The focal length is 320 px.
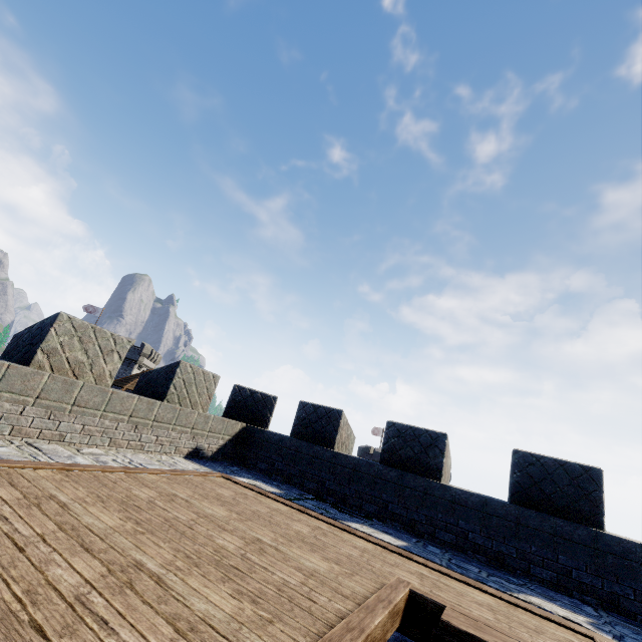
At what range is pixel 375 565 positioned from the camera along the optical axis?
3.85 meters

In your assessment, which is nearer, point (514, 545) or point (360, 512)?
point (514, 545)

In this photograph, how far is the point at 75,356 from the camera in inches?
220

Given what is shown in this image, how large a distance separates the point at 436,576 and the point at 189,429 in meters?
5.62

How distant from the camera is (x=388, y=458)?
7207 millimetres

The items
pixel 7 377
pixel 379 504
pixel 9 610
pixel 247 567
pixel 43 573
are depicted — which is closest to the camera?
pixel 9 610

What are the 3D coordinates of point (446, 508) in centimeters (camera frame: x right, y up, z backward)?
(240, -357, -612)

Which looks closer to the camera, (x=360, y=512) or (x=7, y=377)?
(x=7, y=377)

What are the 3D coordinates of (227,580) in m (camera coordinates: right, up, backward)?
(-0.74, -2.05, -2.54)

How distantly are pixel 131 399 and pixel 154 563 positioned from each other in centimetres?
441

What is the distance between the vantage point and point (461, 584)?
13.3 ft

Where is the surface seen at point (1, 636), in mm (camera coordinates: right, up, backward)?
(-1475, -1457, -1482)

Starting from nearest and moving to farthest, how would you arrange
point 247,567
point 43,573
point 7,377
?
point 43,573 < point 247,567 < point 7,377

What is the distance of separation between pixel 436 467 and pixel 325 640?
5.42 m

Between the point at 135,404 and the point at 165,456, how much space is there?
136cm

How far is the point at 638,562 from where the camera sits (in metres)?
4.79

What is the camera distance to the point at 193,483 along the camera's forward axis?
528cm

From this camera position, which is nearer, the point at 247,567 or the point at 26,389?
the point at 247,567

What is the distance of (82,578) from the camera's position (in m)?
2.06

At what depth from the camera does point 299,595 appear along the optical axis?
8.62 feet

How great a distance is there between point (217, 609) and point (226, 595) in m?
0.20

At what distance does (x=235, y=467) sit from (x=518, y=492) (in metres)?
6.09

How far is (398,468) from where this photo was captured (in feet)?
23.1
